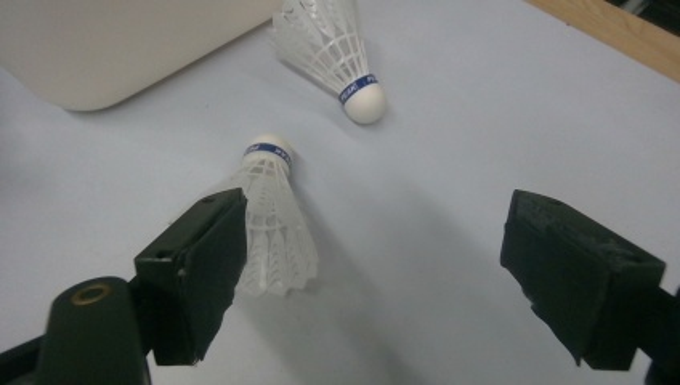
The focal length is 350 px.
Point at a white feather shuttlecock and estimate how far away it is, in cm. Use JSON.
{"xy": [279, 268], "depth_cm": 16.5}
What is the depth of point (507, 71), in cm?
24.9
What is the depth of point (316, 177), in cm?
20.0
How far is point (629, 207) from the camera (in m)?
0.202
